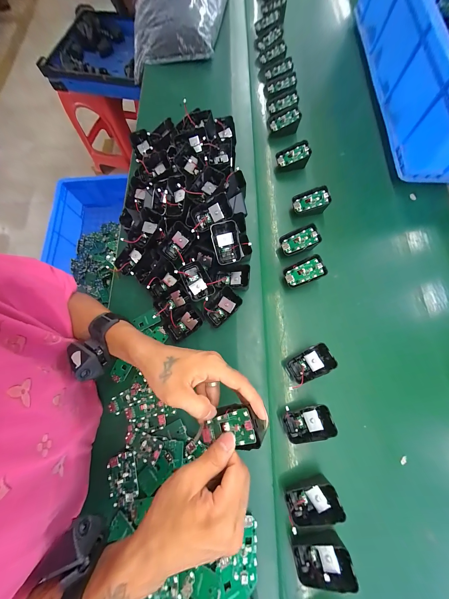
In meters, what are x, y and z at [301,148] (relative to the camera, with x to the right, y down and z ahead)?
(0.165, -0.324, 0.450)

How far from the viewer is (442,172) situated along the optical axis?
16.37 inches

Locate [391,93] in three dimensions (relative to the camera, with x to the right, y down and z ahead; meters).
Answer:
(0.375, -0.463, 0.470)

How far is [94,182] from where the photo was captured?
2.778 ft

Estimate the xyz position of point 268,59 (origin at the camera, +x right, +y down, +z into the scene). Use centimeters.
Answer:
(11.7, -64.5, 56.3)

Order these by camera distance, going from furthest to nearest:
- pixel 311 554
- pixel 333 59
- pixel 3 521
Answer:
pixel 333 59 > pixel 311 554 > pixel 3 521

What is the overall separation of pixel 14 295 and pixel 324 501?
18.19 inches

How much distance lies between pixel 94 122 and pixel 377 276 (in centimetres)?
183.7

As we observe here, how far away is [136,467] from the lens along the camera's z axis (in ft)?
1.030

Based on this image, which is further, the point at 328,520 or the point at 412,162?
the point at 412,162

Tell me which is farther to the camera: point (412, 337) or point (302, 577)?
point (412, 337)

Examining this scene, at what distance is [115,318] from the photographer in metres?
0.292

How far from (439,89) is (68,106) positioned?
60.98 inches

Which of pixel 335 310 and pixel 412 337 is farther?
pixel 335 310

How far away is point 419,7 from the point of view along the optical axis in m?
0.387

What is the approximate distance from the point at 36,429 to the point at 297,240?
0.448 m

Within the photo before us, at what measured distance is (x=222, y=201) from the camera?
37.2cm

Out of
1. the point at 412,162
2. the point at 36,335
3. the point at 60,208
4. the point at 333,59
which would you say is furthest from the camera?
the point at 60,208

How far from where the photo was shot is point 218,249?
373mm

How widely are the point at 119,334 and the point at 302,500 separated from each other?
338 mm

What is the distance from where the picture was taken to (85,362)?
0.846ft

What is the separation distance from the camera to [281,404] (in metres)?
0.346

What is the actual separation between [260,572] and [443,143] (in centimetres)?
71.8
